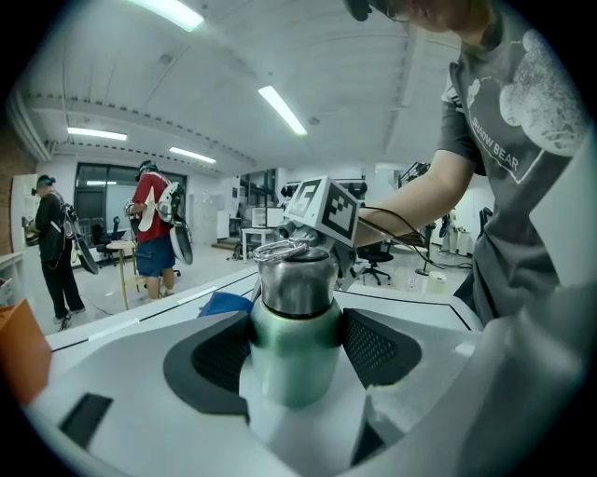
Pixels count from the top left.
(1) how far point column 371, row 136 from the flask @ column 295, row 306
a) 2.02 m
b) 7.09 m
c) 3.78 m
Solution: c)
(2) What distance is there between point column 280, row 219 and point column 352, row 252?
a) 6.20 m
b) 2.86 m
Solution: b)
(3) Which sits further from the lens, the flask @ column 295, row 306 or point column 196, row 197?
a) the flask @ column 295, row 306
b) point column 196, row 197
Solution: b)
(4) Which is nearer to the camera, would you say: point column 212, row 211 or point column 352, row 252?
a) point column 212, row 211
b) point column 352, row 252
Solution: b)
